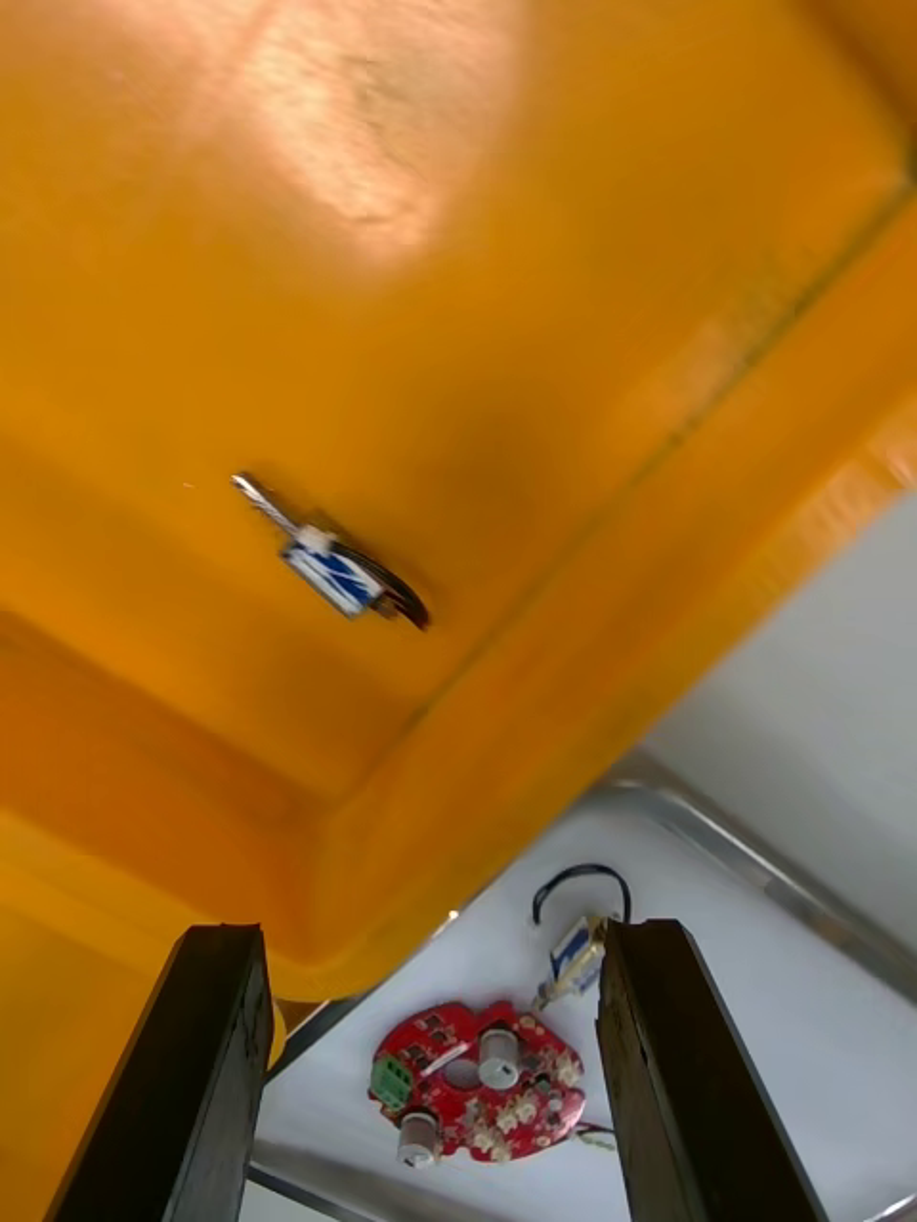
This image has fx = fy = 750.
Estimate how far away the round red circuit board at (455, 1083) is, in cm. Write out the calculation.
Actual span ≈ 8.8 cm
Endpoints: (371, 1086), (579, 1079)
Apparent span = √((579 - 371)² + (1086 - 1079)²) = 208 px
Distance = focal length · actual span / apparent span = 750 · 8.8 / 208 = 31.7 cm
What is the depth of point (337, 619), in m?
0.24
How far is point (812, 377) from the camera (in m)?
0.19
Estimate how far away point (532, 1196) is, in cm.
37.1
